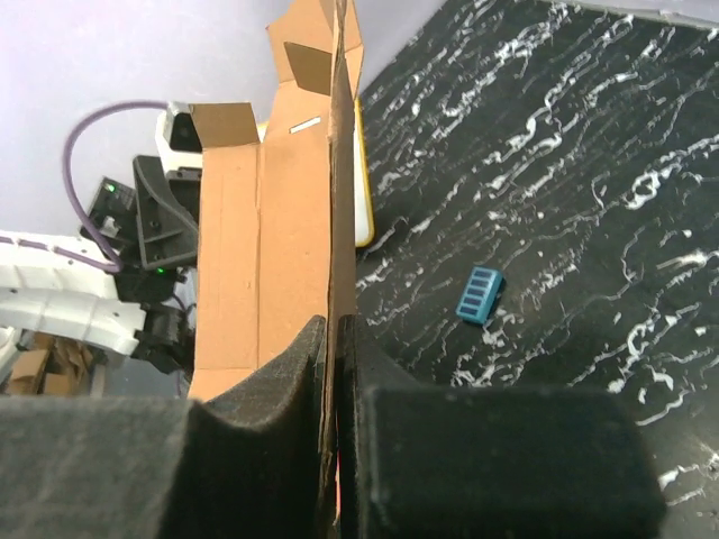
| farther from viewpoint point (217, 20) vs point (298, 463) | Point (217, 20) |
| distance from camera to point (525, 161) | 53 centimetres |
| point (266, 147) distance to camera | 34 centimetres |
